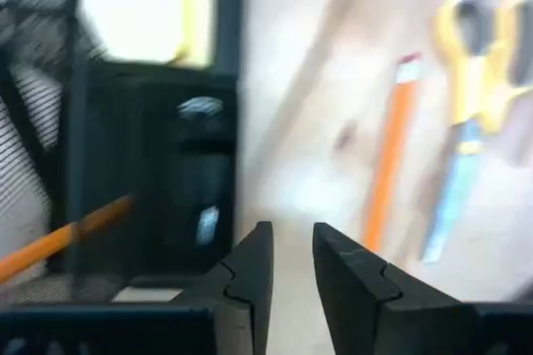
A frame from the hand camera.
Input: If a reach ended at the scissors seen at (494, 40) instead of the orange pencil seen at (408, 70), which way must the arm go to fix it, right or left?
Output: left
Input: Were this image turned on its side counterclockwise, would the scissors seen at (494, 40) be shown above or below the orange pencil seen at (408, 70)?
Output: above
